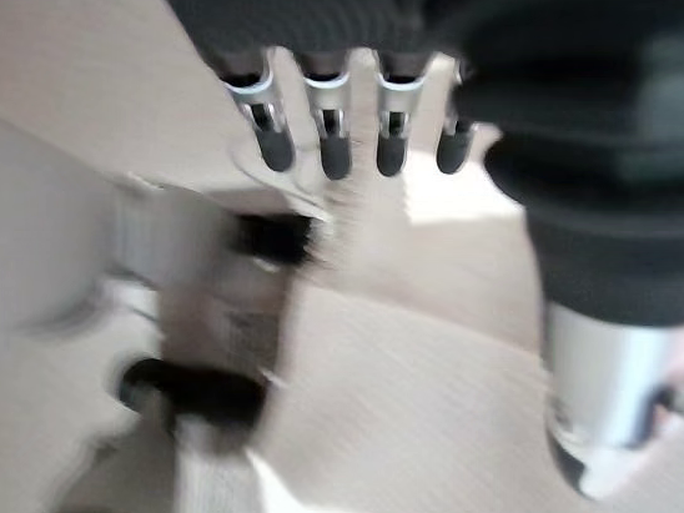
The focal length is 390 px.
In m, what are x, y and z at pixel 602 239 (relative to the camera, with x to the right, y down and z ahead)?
(0.066, -0.004, 0.100)

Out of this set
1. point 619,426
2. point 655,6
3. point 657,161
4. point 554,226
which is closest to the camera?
point 655,6

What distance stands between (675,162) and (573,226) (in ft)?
0.074

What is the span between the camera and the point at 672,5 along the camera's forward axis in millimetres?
47

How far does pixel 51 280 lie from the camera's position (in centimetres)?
19.2

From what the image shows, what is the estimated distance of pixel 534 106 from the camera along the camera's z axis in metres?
0.062

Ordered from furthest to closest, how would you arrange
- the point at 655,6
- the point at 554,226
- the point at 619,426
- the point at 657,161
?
the point at 619,426 > the point at 554,226 > the point at 657,161 > the point at 655,6

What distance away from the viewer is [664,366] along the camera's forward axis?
12.5cm

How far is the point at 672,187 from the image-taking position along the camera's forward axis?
0.254ft

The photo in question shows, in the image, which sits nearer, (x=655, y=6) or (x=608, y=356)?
(x=655, y=6)

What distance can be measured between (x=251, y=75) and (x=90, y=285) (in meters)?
0.164

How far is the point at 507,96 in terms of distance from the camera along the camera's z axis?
0.210 feet

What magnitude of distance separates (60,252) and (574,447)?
258 millimetres

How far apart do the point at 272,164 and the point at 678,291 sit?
0.142 m

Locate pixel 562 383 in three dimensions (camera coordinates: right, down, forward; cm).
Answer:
(8.7, 5.1, 15.3)

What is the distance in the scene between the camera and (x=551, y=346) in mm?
146

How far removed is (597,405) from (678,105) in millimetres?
124

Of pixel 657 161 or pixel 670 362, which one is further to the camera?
pixel 670 362

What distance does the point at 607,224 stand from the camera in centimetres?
8.5

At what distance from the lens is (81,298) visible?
20.9 centimetres

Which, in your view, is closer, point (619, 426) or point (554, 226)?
point (554, 226)

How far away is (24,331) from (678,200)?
246mm

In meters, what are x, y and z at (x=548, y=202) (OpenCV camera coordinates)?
(0.047, -0.012, 0.090)
